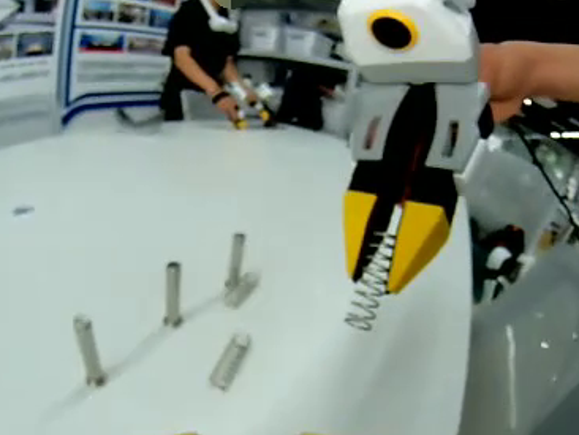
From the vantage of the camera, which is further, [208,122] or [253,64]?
[253,64]

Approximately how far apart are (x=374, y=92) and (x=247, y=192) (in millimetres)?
431

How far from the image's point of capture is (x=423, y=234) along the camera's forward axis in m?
0.152

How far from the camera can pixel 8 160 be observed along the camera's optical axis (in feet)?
2.014

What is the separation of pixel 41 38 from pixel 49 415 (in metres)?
2.269

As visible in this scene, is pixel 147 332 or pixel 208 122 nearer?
pixel 147 332

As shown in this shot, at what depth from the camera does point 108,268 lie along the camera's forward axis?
0.309 meters

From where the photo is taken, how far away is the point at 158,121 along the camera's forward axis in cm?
100.9

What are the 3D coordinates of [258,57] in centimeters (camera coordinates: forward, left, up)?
(254.5, 20.8, 132.7)

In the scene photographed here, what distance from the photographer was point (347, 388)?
0.234 m

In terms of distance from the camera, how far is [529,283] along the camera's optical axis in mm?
333

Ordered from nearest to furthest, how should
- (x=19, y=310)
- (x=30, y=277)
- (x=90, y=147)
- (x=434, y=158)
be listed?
(x=434, y=158) < (x=19, y=310) < (x=30, y=277) < (x=90, y=147)

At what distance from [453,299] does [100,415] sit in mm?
422

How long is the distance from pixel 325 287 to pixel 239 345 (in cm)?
14.7

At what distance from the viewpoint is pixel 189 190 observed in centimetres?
56.6

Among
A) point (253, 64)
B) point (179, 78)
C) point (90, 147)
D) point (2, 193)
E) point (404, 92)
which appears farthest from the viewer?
point (253, 64)

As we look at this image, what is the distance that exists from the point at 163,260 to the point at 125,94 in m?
2.376

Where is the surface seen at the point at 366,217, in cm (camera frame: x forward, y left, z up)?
(17.4, -4.0, 0.1)

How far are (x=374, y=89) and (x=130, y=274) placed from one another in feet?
0.907

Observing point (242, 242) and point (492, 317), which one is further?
point (492, 317)

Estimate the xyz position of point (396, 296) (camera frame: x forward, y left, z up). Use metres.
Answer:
(0.381, -0.130, -0.090)

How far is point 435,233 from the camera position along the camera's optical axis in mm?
154

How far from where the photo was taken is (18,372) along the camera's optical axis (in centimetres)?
16.2
